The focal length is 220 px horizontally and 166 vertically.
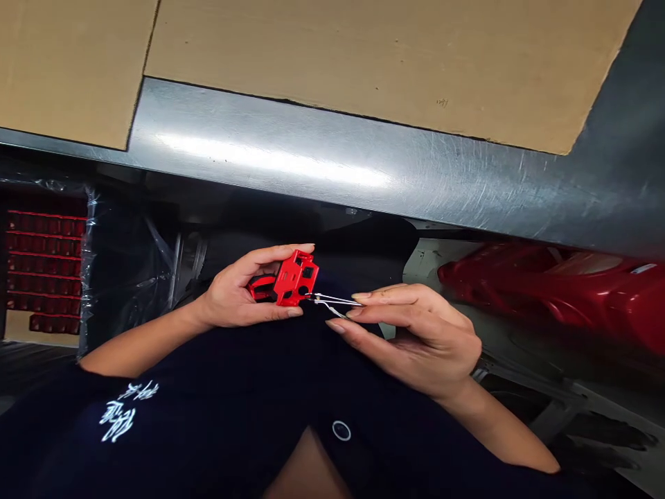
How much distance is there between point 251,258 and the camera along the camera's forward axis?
18.1 centimetres

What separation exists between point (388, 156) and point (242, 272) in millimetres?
230

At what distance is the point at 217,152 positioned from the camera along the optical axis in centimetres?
21.6

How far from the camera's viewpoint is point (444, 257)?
1292 mm

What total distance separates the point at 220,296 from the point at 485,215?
32.1 cm

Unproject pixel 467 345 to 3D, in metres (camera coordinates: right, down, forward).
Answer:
(0.085, 0.083, 0.171)

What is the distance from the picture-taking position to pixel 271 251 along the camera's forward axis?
182 millimetres

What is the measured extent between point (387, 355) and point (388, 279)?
13.71 inches

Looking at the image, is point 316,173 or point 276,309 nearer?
point 276,309

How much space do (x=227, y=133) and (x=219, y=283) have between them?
21.2 centimetres

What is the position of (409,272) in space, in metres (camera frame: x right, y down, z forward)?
(0.369, 0.155, 1.232)

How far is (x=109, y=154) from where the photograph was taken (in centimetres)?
18.5

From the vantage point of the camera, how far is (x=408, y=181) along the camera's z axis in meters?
0.27

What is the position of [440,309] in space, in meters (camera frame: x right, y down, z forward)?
(0.076, 0.058, 0.186)

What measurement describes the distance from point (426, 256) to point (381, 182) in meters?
1.06

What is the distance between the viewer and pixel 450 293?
1.23m

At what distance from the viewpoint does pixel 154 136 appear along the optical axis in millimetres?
196

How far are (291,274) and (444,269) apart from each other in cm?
121.0

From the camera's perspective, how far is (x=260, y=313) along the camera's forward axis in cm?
19.0
